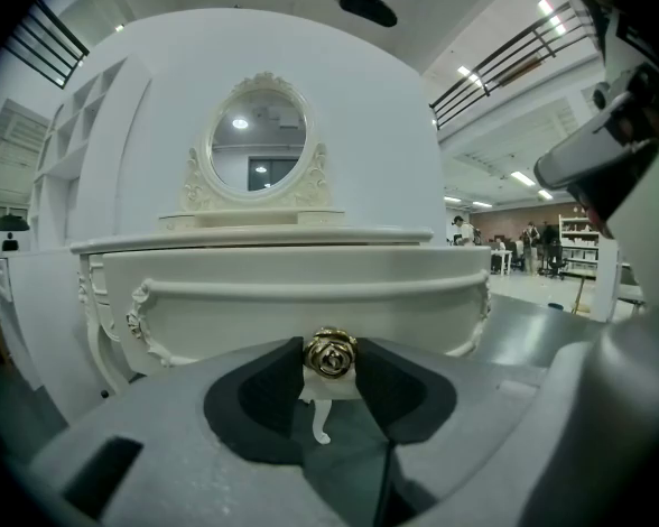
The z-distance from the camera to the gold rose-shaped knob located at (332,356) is 99 mm.
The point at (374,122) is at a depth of 728 mm.
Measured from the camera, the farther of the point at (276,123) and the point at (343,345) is the point at (276,123).
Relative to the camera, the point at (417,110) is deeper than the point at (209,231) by 510 mm.
